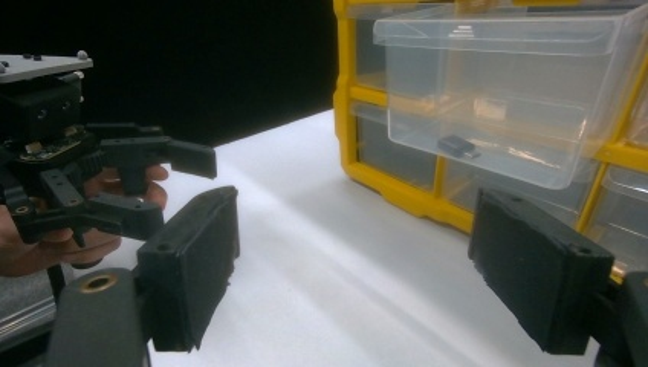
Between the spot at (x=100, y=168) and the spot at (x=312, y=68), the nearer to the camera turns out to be the spot at (x=100, y=168).
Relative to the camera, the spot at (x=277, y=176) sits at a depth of 45.1cm.
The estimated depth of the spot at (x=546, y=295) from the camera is 7.1cm.
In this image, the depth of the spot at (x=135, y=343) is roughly 4.9cm.
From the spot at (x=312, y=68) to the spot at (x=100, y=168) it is 47.4cm.
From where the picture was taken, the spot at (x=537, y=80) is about 15.8cm away.
